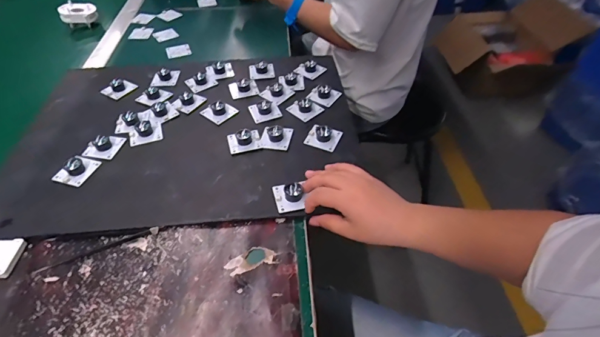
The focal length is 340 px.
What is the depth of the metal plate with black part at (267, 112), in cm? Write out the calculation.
Edge pixels: (252, 117), (277, 106)
Actual size ≈ 4.3 cm
Size in pixels = sqrt((277 - 252)^2 + (117 - 106)^2) = 27 px
Distance = focal length * actual size / size in pixels = 340 * 4.3 / 27 = 54.1 cm
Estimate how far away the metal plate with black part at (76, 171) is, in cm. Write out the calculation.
Edge pixels: (51, 179), (101, 162)
Actual size ≈ 6.9 cm
Size in pixels = sqrt((101 - 51)^2 + (179 - 162)^2) = 53 px
Distance = focal length * actual size / size in pixels = 340 * 6.9 / 53 = 44.3 cm
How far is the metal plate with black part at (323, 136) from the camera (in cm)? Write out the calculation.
Edge pixels: (308, 132), (337, 144)
Actual size ≈ 4.4 cm
Size in pixels = sqrt((337 - 308)^2 + (144 - 132)^2) = 31 px
Distance = focal length * actual size / size in pixels = 340 * 4.4 / 31 = 48.3 cm
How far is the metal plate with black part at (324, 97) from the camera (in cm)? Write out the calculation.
Edge pixels: (306, 97), (342, 94)
Actual size ≈ 5.9 cm
Size in pixels = sqrt((342 - 306)^2 + (97 - 94)^2) = 36 px
Distance = focal length * actual size / size in pixels = 340 * 5.9 / 36 = 55.7 cm
